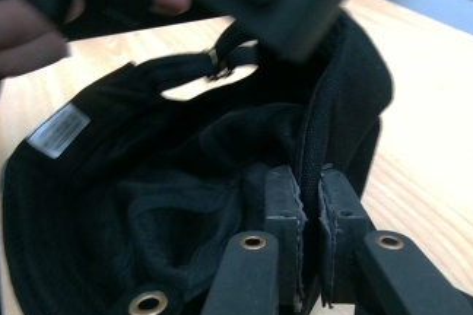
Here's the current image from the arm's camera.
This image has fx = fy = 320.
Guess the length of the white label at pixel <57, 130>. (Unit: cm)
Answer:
3.1
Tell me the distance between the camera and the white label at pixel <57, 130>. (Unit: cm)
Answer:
17.9
